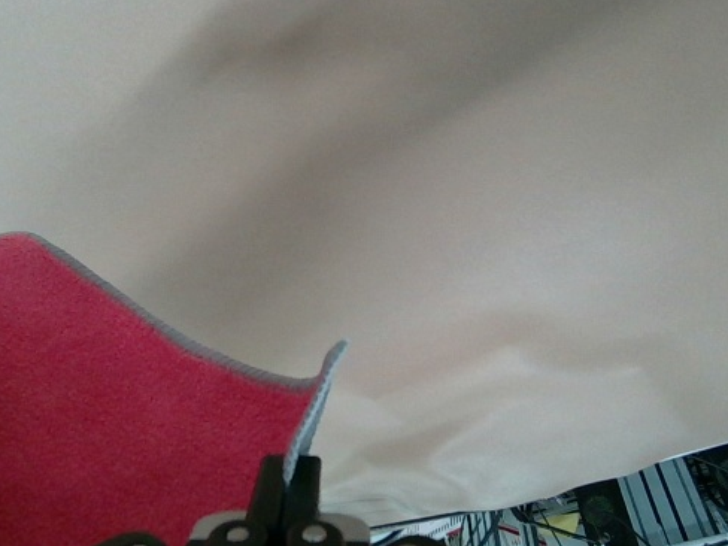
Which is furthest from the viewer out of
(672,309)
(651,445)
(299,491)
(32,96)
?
(651,445)

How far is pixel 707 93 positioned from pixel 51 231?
0.498 m

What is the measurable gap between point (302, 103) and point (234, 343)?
0.271 meters

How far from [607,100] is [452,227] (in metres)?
0.141

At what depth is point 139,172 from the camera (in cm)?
42.5

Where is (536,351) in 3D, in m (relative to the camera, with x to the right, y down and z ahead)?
(0.170, 0.078, 0.581)

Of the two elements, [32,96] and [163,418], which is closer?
[163,418]

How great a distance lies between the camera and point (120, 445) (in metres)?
0.185

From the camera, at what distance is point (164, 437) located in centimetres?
18.5

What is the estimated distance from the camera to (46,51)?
360 mm

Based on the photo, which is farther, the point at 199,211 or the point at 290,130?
the point at 199,211

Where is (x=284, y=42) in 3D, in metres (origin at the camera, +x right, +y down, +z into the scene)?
(-0.050, -0.144, 0.360)

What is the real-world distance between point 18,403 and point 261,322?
1.170 ft

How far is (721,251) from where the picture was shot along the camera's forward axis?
48.9cm

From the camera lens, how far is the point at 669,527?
1315 mm

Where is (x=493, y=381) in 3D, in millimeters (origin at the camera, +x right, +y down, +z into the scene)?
(136, 114, 617)

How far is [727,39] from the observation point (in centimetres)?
36.5

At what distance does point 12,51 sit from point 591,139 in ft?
1.287

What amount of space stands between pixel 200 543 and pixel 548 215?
39.7 centimetres

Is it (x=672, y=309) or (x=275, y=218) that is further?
(x=672, y=309)

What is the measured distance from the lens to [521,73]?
0.378 m

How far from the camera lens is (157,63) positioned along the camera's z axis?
0.367m

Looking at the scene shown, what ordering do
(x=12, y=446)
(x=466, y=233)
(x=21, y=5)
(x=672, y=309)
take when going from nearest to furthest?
1. (x=12, y=446)
2. (x=21, y=5)
3. (x=466, y=233)
4. (x=672, y=309)
